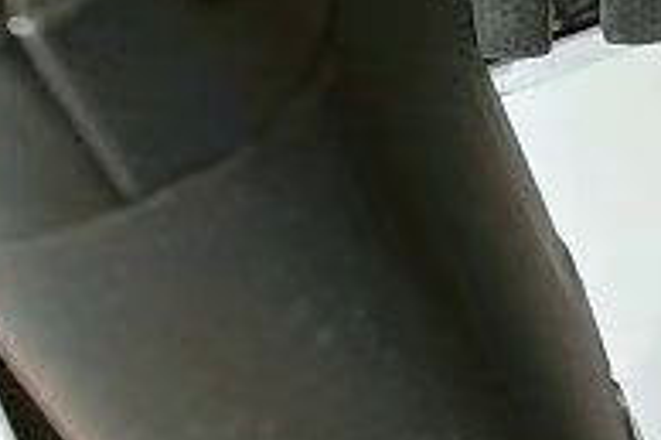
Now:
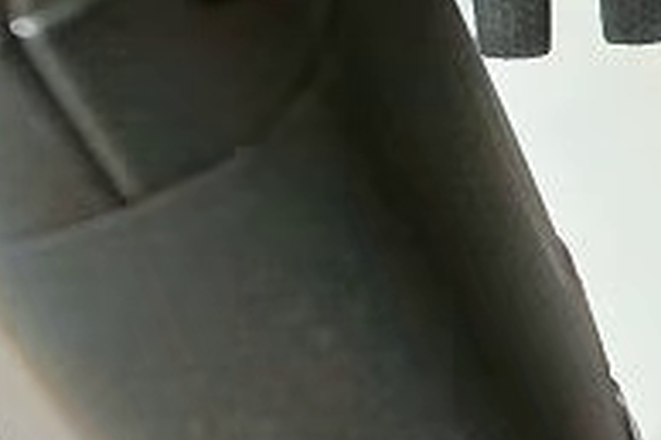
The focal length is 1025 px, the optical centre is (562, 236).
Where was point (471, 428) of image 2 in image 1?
on the gripper
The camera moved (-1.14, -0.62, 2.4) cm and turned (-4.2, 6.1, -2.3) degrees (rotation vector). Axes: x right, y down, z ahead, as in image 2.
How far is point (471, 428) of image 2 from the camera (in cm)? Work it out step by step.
Same point in image 1: it moves with the camera, so can't triangulate
Estimated depth: about 6.6 cm
